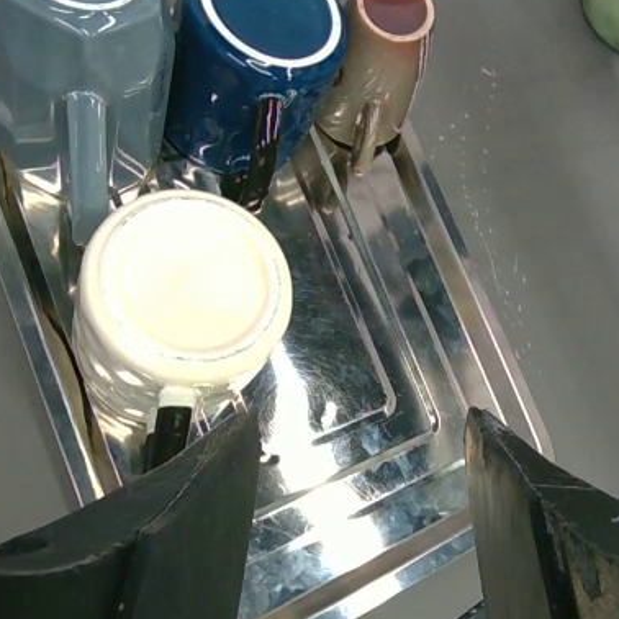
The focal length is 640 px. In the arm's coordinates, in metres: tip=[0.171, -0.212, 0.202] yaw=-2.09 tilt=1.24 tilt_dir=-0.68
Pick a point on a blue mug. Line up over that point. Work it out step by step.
Blue mug: pixel (261, 28)
Spot straight below the gripper: (205, 502)
Gap right in the picture: about -0.008 m (as if seen from straight overhead; perspective puts the point's pixel right of the landing spot)
Gap up in the picture: about 0.206 m
Picture right, in the arm's axes = (cos(yaw), sin(yaw)) = (cos(-2.09), sin(-2.09)) = (-0.496, -0.868)
Picture up, in the arm's axes = (-sin(yaw), cos(yaw)) = (0.868, -0.496)
Move = gap right * picture right + gap up * picture up = -0.008 * (-0.496, -0.868) + 0.206 * (0.868, -0.496) = (0.183, -0.095) m
Target = tip + move = (0.171, -0.212) + (0.183, -0.095) = (0.354, -0.307) m
Length of the move = sqrt(0.183^2 + (-0.095)^2) = 0.206 m
Already lined up (within 0.02 m)? 0.206 >= 0.02, so no
